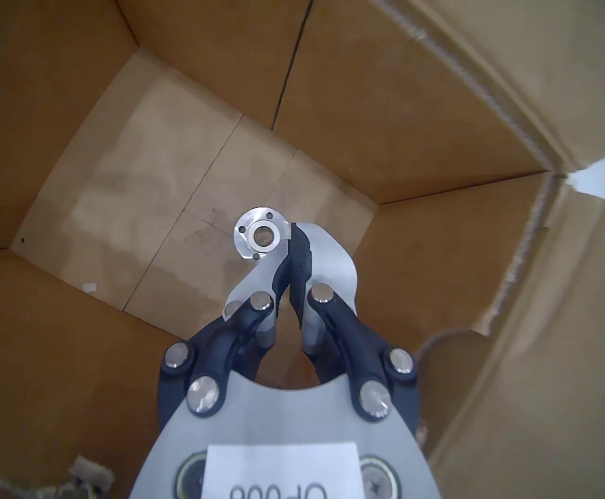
**Question:** What's the depth to the spot at pixel [401, 195]?
Options: 20.7 centimetres | 9.7 centimetres | 4.6 centimetres | 44.1 centimetres
**Answer:** 20.7 centimetres

**Question:** Range to the spot at pixel [469, 290]?
Options: 11.4 centimetres | 16.7 centimetres | 24.6 centimetres
**Answer:** 11.4 centimetres

**Question:** Of the spot at pixel [178, 196] and the spot at pixel [476, 270], which has the smaller depth?
Options: the spot at pixel [178, 196] | the spot at pixel [476, 270]
**Answer:** the spot at pixel [476, 270]

**Question:** Say whether the spot at pixel [170, 101] is located less than 35 centimetres from the camera that shot this.
Options: No | Yes
**Answer:** Yes

**Question:** From the camera, how far is the spot at pixel [182, 153]?
Options: 21.2 centimetres | 10.4 centimetres | 5.1 centimetres
**Answer:** 21.2 centimetres

**Question:** How far are the spot at pixel [494, 450] and the spot at pixel [178, 196] from each other?
Options: 113.1 centimetres | 234.7 centimetres | 54.5 centimetres | 26.3 centimetres
**Answer:** 26.3 centimetres

**Question:** In three-dimensional space, how far apart are the spot at pixel [182, 153] and the spot at pixel [401, 195]?
Options: 34.7 centimetres | 20.9 centimetres | 12.6 centimetres | 7.6 centimetres
**Answer:** 20.9 centimetres

**Question:** Along the viewing direction, how far away is the spot at pixel [494, 450]?
Options: 4.5 centimetres | 2.6 centimetres | 7.8 centimetres
**Answer:** 7.8 centimetres

